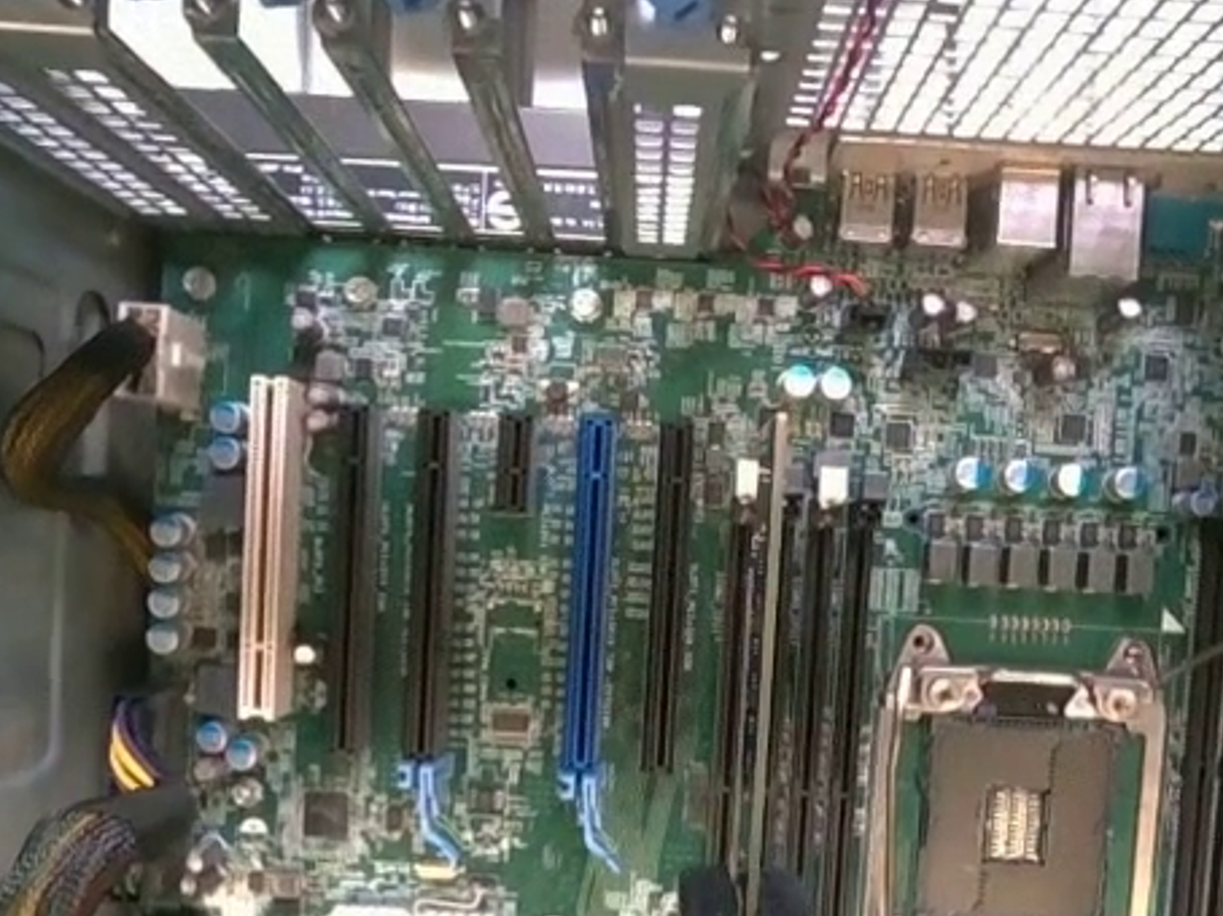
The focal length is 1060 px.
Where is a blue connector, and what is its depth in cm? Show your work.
Pixel: (593, 478)
Edge pixels: (586, 416), (588, 849)
Size in pixels = √((588 - 586)² + (849 - 416)²) = 433 px
Actual size ≈ 10.8 cm
Distance = focal length × actual size / size in pixels = 1060 × 10.8 / 433 = 26.4 cm
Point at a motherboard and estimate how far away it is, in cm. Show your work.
Pixel: (588, 577)
Edge pixels: (158, 662), (1197, 615)
Size in pixels = √((1197 - 158)² + (662 - 615)²) = 1040 px
Actual size ≈ 27.2 cm
Distance = focal length × actual size / size in pixels = 1060 × 27.2 / 1040 = 27.7 cm
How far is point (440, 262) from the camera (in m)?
0.272
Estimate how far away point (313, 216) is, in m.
0.255
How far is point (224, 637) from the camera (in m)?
0.274
